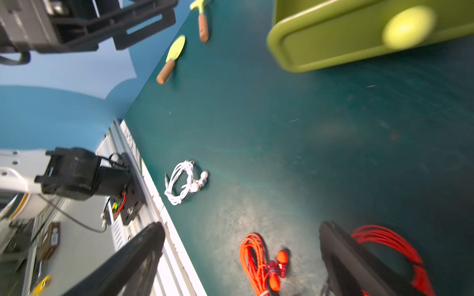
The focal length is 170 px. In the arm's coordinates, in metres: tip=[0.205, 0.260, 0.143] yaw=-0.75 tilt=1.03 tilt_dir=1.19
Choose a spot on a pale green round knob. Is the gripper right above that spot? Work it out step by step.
Pale green round knob: pixel (410, 27)
Where the gripper would land: (295, 233)
Error right in the image ≈ 0.122 m
Error up in the image ≈ 0.119 m
Image right, in the arm's axes = (cos(yaw), sin(yaw)) = (cos(-0.75), sin(-0.75)) = (0.732, -0.682)
Image up, in the arm's axes = (-sin(yaw), cos(yaw)) = (0.682, 0.732)
Move = error right × image right + error up × image up = 0.122 × (0.732, -0.682) + 0.119 × (0.682, 0.732) = (0.170, 0.004) m
New position = tip + move = (0.205, 0.260) + (0.170, 0.004) = (0.375, 0.264) m
Length of the move = √(0.170² + 0.004²) = 0.170 m
Lined up (within 0.02 m)? 0.170 ≥ 0.02, so no
